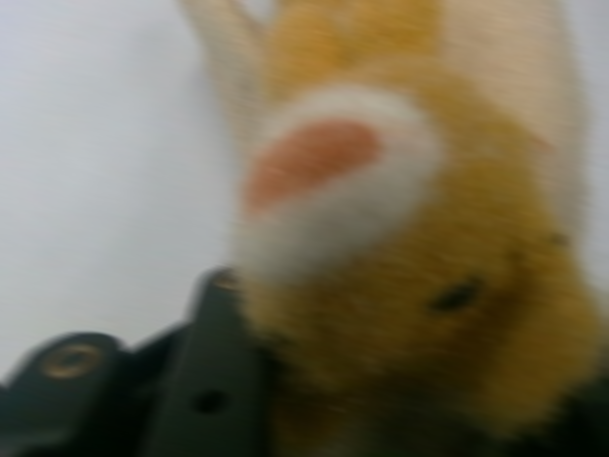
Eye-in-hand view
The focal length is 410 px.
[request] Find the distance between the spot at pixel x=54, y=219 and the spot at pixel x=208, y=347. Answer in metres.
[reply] 0.094
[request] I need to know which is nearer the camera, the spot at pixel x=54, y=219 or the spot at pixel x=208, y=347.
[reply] spot at pixel x=208, y=347
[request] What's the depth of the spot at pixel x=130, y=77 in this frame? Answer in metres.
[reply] 0.143
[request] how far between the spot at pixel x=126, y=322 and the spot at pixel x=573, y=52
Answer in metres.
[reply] 0.168
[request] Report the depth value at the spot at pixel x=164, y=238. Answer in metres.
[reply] 0.130
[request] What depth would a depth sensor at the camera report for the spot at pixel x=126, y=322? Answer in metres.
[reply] 0.126
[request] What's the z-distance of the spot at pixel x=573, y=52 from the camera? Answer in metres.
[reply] 0.132
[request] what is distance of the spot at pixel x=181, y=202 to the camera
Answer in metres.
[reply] 0.132
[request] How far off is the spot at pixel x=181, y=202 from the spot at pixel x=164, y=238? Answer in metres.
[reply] 0.012
